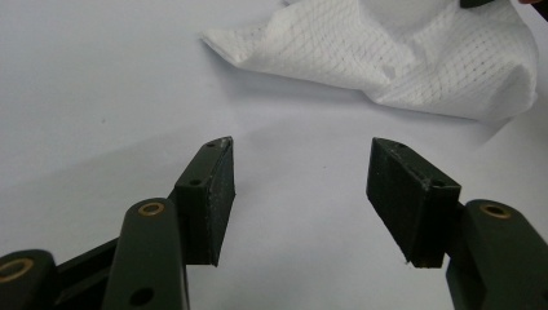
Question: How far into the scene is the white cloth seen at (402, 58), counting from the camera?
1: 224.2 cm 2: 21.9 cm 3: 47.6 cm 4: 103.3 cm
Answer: 2

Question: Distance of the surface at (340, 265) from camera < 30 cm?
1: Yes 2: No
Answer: 1

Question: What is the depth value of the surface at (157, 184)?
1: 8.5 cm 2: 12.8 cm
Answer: 2

